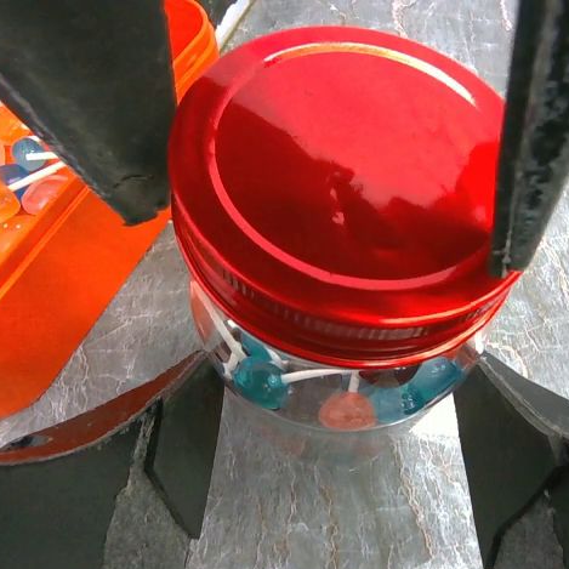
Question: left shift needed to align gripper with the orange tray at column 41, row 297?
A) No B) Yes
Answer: B

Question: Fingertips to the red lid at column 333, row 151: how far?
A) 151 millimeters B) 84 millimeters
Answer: B

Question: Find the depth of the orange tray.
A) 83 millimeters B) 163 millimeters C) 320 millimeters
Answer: B

